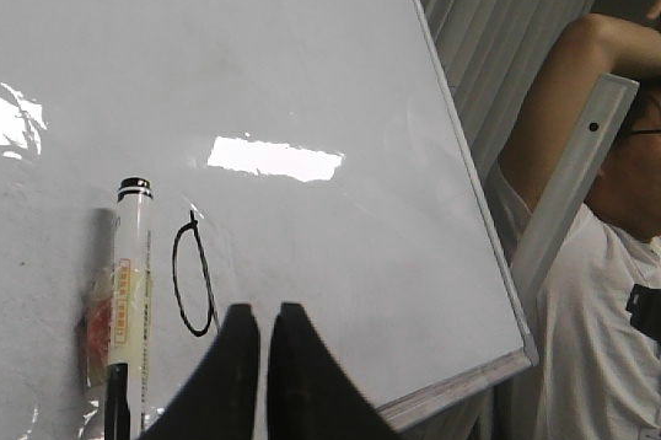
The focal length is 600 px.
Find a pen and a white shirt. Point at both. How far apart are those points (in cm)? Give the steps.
Pen: pixel (127, 296), depth ≈ 23.6 cm
White shirt: pixel (598, 273), depth ≈ 80.9 cm
Gap in the image plane ≈ 49.9 cm
Depth gap = 80.9 - 23.6 = 57.3 cm
Distance = sqrt(gap in the image plane^2 + depth gap^2) = sqrt(49.9^2 + 57.3^2) = 76.0 cm
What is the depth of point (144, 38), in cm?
32.5
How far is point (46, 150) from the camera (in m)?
0.253
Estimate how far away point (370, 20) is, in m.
0.620
